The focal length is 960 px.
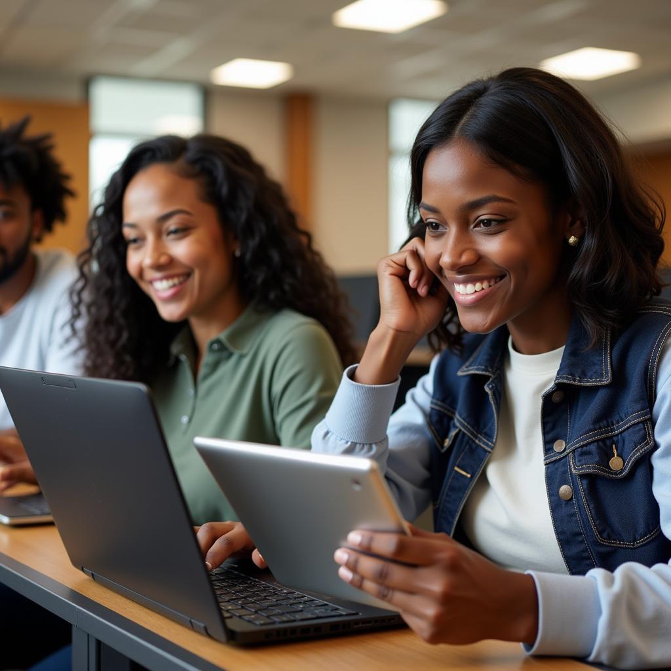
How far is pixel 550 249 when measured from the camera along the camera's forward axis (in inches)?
44.3

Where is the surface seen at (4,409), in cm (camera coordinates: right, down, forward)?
(-77, 17, 223)

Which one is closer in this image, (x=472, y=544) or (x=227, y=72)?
(x=472, y=544)

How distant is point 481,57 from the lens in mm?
6852

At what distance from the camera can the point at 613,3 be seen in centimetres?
562

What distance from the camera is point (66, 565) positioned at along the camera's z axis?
46.5 inches

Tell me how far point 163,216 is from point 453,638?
1.17 meters

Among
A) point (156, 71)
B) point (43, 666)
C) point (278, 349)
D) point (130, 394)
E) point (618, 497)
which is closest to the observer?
point (130, 394)

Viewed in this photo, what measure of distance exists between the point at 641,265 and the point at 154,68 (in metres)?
6.56

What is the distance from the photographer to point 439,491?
1303 mm

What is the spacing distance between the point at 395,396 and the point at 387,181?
767 cm

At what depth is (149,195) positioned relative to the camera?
1.80 m

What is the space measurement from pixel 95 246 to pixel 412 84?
245 inches

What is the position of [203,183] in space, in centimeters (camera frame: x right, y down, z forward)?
(-25, -29, 184)

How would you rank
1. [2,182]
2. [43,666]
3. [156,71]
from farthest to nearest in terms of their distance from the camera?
[156,71]
[2,182]
[43,666]

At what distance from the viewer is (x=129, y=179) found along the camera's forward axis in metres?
1.91

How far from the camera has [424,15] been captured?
231 inches

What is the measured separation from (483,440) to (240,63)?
6.31m

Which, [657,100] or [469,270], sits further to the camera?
[657,100]

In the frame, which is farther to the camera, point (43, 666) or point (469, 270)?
point (43, 666)

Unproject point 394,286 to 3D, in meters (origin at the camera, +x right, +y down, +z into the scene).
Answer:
(0.08, -0.07, 1.31)

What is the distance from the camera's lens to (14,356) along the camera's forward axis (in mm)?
2393

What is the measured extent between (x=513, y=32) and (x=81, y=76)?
332cm
